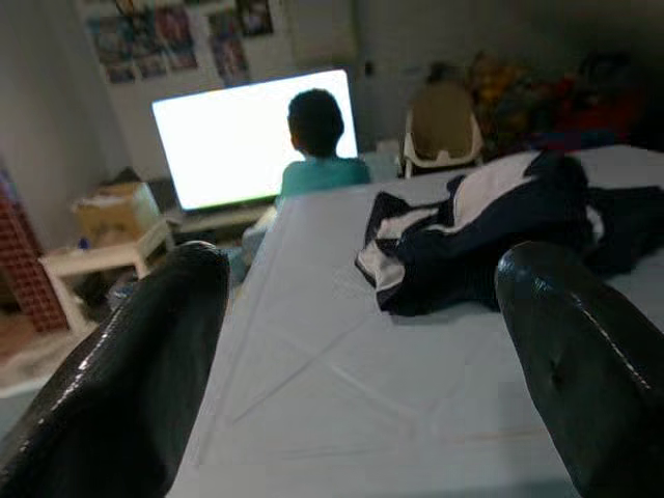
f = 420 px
Straight-line distance, the garment at [489, 232] to the point at [609, 303]? about 31.6 cm
I'm checking: the garment at [489, 232] further than 30 cm from the camera? Reply YES or NO. YES
Compute the depth of the point at [578, 364] in camera coordinates. about 7.0 cm
The point at [573, 364] or the point at [481, 471]: which one is farther away from the camera? the point at [481, 471]
